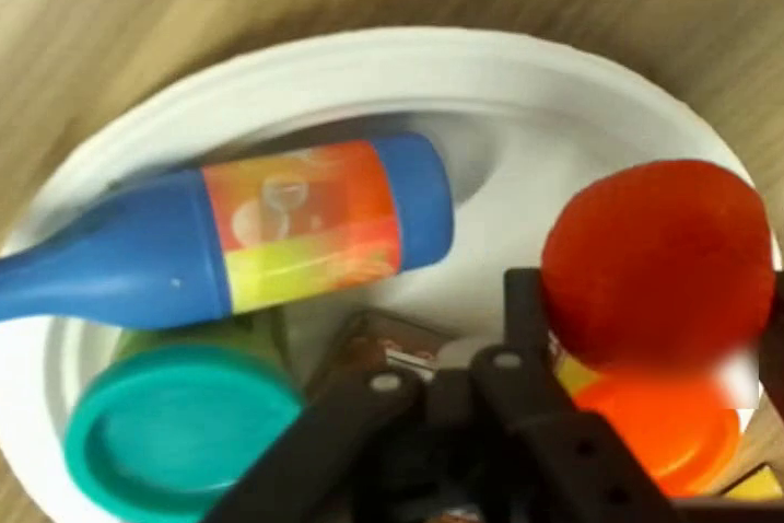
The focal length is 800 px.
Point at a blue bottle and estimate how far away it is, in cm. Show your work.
Location: (174, 250)
Endpoints: (156, 178), (183, 326)
Size in pixels = sqrt((183 - 156)^2 + (326 - 178)^2) = 150 px
True size: about 3.2 cm
Depth = focal length * true size / size in pixels = 800 * 3.2 / 150 = 17.1 cm
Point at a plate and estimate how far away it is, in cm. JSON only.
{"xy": [414, 67], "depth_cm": 17.1}
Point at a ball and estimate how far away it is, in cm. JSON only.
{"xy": [662, 265], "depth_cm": 14.8}
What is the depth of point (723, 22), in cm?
20.4
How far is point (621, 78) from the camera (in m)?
0.182
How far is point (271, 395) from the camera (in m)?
0.172
